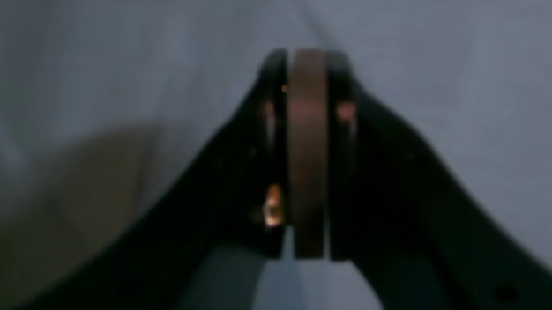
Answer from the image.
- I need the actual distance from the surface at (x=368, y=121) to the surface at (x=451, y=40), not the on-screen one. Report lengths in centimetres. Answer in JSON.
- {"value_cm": 10.4}
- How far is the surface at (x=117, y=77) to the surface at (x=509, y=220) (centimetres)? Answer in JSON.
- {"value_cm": 15.6}
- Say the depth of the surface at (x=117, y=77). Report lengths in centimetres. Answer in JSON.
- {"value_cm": 19.1}
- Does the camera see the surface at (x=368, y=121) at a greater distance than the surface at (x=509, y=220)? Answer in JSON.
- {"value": false}
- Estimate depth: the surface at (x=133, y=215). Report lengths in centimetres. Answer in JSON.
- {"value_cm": 18.8}
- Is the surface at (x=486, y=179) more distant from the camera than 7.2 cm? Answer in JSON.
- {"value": true}
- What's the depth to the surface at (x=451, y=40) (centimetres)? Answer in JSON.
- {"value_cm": 17.3}
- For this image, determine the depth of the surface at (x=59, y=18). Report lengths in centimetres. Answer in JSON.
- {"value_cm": 19.4}
